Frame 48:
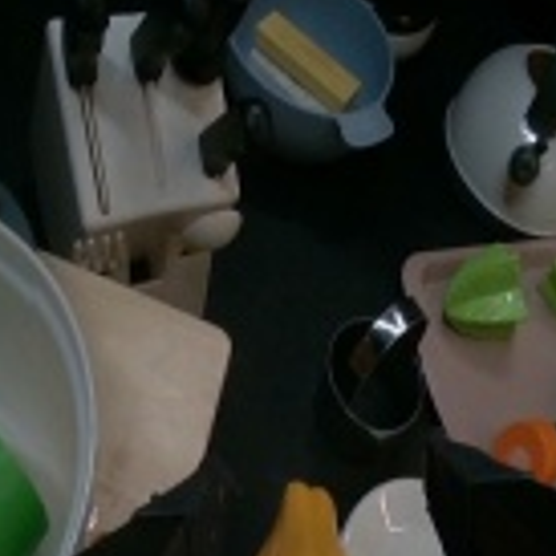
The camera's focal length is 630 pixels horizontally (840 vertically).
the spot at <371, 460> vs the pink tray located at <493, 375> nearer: spot at <371, 460>
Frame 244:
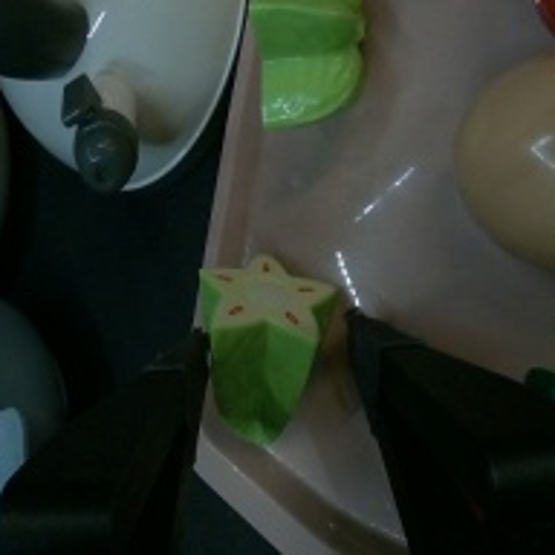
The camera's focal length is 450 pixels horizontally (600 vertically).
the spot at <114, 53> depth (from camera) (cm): 16
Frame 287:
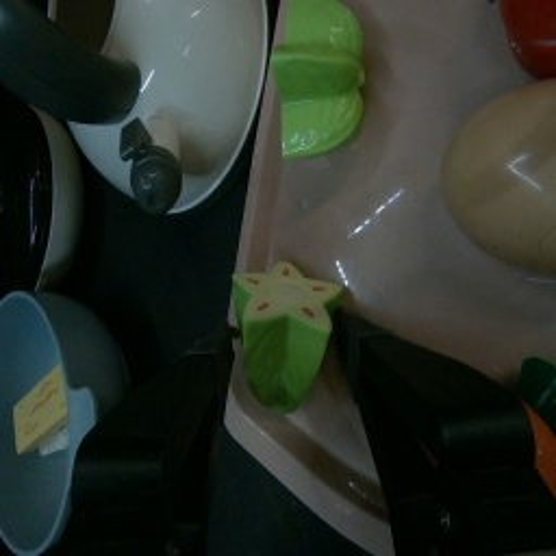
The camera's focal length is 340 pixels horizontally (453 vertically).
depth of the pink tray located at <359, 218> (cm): 16
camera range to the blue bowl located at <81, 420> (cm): 17
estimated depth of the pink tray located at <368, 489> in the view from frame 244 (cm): 16
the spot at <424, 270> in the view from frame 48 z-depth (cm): 43
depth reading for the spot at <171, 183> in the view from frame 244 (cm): 21
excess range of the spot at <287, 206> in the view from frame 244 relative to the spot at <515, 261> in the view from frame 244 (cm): 4
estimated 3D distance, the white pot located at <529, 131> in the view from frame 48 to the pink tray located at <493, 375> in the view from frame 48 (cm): 13
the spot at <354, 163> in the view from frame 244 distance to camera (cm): 17
